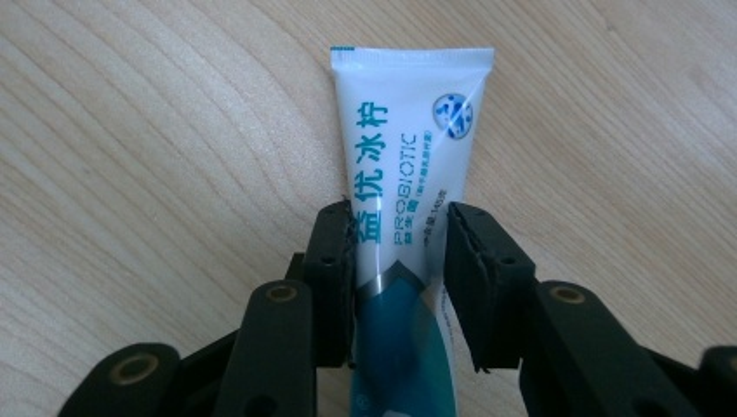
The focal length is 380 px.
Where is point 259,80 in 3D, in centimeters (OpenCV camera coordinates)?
(-3.4, -4.1, 12.0)

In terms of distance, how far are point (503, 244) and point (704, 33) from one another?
0.141 m

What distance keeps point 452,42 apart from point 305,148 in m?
0.063

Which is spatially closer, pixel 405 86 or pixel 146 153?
pixel 405 86

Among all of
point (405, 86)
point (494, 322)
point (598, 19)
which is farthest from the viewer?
point (598, 19)

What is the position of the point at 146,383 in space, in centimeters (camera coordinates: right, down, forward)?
(-3.0, 2.4, 5.1)

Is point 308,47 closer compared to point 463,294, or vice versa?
point 463,294

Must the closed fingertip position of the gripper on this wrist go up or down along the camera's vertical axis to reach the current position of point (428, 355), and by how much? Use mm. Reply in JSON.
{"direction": "down", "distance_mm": 28}

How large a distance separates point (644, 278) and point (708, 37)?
97mm

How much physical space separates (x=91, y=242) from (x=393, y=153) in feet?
0.299

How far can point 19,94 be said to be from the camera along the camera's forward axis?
11.1 centimetres

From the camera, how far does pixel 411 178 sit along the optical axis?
9.4cm

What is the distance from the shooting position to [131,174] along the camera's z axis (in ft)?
0.368

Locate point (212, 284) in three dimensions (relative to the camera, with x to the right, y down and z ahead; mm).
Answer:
(-46, 23, 112)

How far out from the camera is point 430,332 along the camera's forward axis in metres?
0.091

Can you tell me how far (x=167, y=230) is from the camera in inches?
4.40

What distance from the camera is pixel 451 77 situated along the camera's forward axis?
0.309 feet

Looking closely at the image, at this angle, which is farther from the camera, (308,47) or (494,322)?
(308,47)

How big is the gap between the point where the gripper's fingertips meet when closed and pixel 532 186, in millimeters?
51

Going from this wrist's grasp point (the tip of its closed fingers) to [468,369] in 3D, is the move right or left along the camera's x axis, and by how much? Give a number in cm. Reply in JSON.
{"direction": "right", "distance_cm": 2.3}

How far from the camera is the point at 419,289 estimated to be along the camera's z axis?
9.3cm

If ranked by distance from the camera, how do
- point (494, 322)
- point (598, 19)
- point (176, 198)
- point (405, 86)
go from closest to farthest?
point (494, 322)
point (405, 86)
point (176, 198)
point (598, 19)

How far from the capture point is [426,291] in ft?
0.309

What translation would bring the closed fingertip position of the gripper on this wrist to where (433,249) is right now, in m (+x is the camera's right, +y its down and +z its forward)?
(0.008, 0.004, -0.015)

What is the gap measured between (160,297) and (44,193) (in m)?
0.045

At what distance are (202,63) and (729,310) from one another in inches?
7.77

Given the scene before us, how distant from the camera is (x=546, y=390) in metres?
0.061
